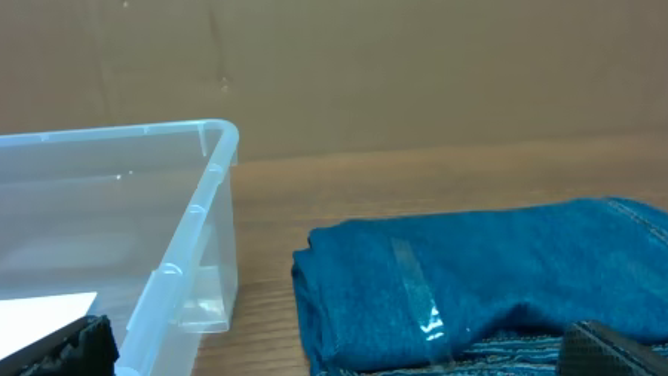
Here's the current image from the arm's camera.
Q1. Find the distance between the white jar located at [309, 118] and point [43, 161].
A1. not in view

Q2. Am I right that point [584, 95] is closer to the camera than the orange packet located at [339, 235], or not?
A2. no orange packet in view

